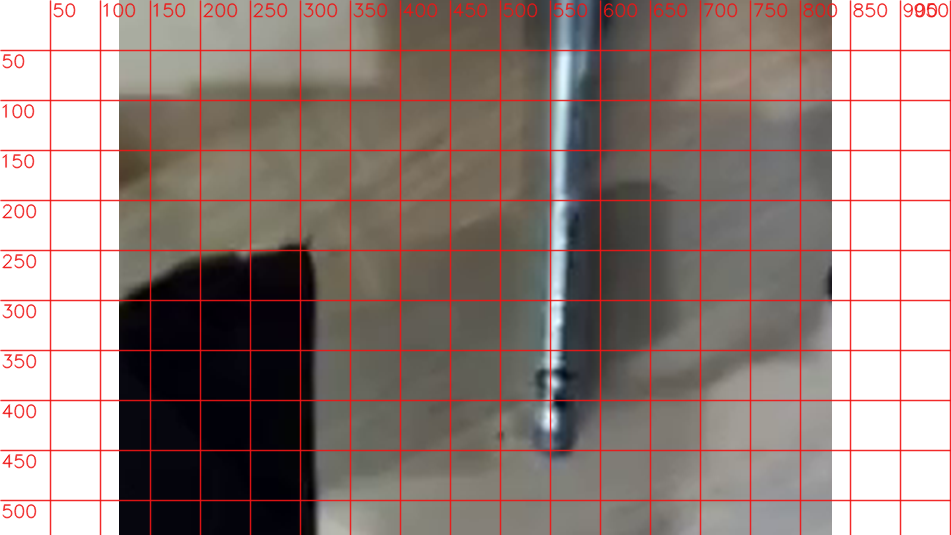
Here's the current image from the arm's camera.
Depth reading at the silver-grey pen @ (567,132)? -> 24.9 cm
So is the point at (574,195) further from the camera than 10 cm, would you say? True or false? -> true
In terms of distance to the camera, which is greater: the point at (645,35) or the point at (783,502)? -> the point at (783,502)
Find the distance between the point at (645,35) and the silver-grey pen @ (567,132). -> 2.7 cm
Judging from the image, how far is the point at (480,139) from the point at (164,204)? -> 7.2 cm
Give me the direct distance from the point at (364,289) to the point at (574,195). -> 5.2 cm
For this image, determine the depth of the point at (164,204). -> 24.6 cm
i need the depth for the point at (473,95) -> 24.9 cm
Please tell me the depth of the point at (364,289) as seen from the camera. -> 26.1 cm
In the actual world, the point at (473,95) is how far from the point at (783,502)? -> 13.2 cm
